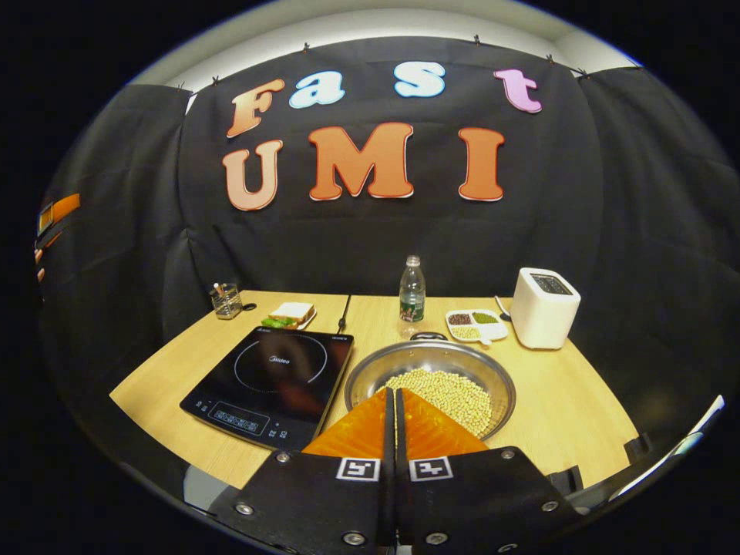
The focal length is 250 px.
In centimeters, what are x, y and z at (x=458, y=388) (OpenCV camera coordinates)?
(14.6, 21.5, 36.0)

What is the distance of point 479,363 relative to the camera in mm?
371

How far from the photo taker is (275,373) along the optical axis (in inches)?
14.92

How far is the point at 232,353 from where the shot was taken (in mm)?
427

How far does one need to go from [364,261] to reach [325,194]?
29.0cm

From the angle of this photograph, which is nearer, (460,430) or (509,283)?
(460,430)

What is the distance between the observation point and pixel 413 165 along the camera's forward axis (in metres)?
0.71

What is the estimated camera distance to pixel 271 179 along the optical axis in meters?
0.78

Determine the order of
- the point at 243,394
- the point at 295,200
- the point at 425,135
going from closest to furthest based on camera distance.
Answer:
the point at 243,394 → the point at 425,135 → the point at 295,200

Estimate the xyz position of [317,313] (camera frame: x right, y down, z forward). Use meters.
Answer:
(-0.156, 0.118, 0.707)

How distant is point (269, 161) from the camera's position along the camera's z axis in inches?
29.66

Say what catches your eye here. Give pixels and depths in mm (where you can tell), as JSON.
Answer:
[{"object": "small divided dish", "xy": [476, 324], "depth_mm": 579}, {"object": "pot", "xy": [430, 385], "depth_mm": 378}, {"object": "cooktop", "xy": [270, 375], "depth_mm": 371}, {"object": "whole tabletop", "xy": [567, 416], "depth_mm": 248}, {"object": "white toaster", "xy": [546, 307], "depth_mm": 417}, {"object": "water bottle", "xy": [412, 289]}]

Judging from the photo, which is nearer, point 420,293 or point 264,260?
point 420,293

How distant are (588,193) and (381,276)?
89.5cm

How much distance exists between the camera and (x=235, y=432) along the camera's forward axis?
23.8cm

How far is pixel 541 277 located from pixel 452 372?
36.5 centimetres

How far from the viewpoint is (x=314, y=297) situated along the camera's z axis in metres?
0.82

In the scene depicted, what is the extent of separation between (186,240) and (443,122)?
3.708 feet
